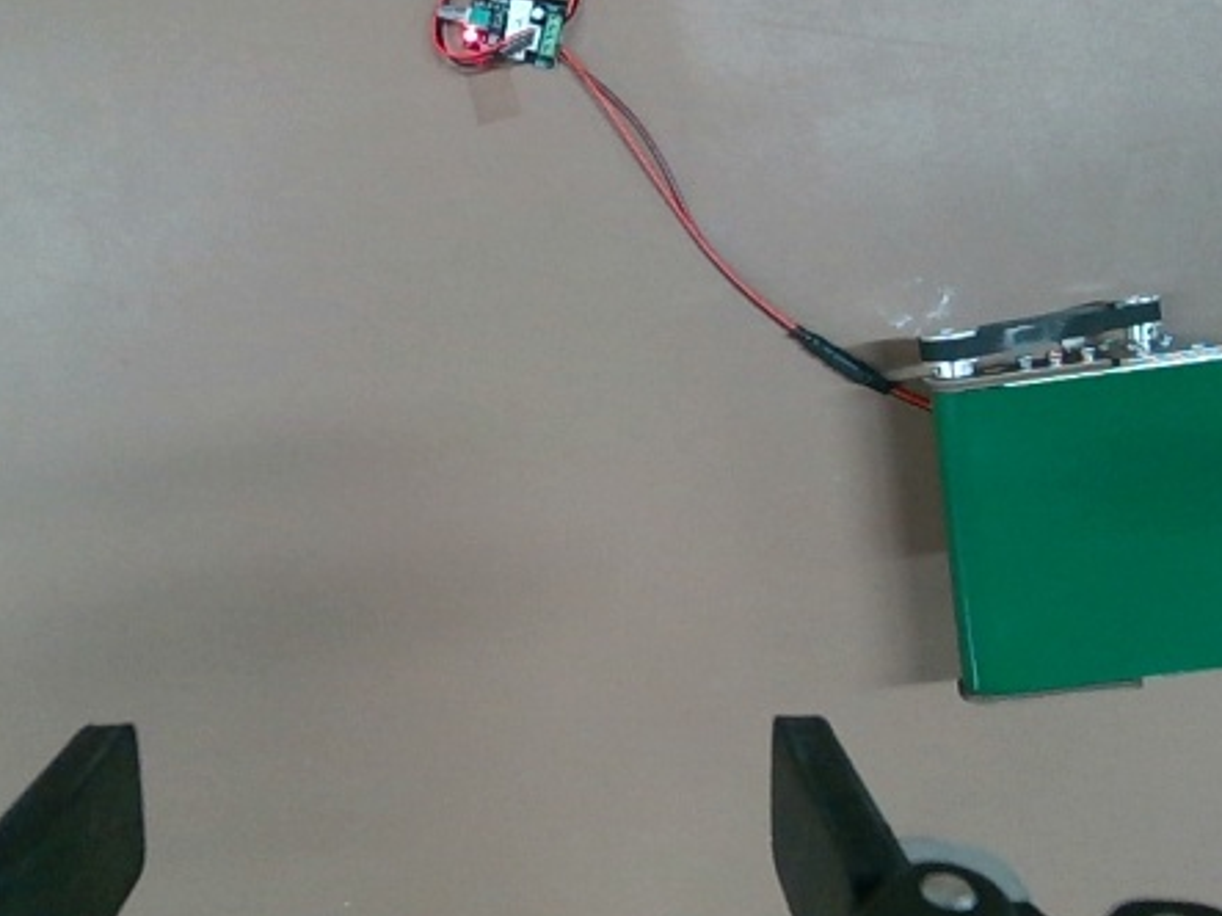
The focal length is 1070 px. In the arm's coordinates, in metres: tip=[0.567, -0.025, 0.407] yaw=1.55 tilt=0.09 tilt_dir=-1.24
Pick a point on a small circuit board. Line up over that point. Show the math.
Small circuit board: at (508, 26)
Going straight down, the gripper lands at: (575, 364)
Error right in the picture ≈ -0.032 m
Error up in the picture ≈ 0.177 m
Picture right, in the arm's axes = (cos(yaw), sin(yaw)) = (cos(1.55), sin(1.55)) = (0.021, 1.000)
Picture up, in the arm's axes = (-sin(yaw), cos(yaw)) = (-1.000, 0.021)
Move = error right × picture right + error up × picture up = -0.032 × (0.021, 1.000) + 0.177 × (-1.000, 0.021) = (-0.178, -0.028) m
Target = tip + move = (0.567, -0.025) + (-0.178, -0.028) = (0.389, -0.053) m
Distance to move = √((-0.178)² + (-0.028)²) = 0.180 m
Already lined up (within 0.02 m)? 0.180 ≥ 0.02, so no
